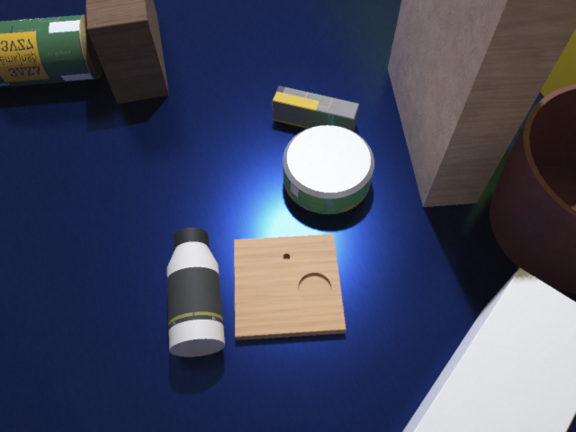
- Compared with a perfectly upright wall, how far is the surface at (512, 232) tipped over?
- 6°.
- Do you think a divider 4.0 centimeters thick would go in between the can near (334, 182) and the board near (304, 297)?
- No.
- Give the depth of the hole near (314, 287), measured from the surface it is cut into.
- 0.3 centimeters.
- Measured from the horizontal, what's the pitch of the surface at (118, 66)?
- 90°.
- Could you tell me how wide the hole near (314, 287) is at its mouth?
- 2.9 centimeters.
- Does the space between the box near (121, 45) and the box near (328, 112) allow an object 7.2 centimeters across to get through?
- Yes.
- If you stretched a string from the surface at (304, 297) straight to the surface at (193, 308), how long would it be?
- 9.7 centimeters.
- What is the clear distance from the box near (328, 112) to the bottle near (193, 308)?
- 15.8 centimeters.
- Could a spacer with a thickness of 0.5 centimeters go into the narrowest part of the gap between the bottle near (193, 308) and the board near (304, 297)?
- Yes.
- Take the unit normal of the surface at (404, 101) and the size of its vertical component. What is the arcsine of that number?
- 0°.
